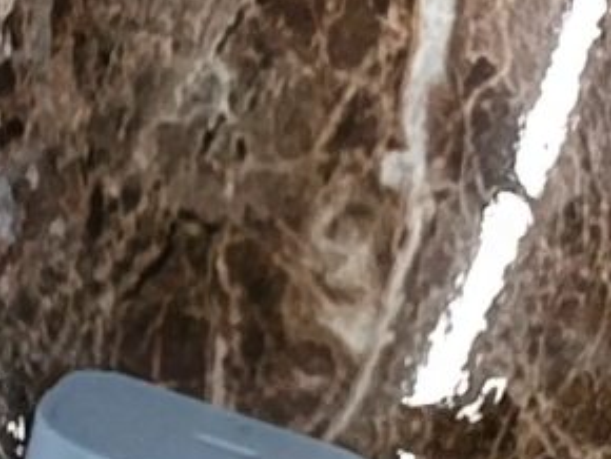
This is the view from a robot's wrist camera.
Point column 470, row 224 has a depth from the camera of 3.7 inches.
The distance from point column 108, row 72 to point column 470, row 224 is 2.0 inches.
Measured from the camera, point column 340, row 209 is 3.6 inches away.
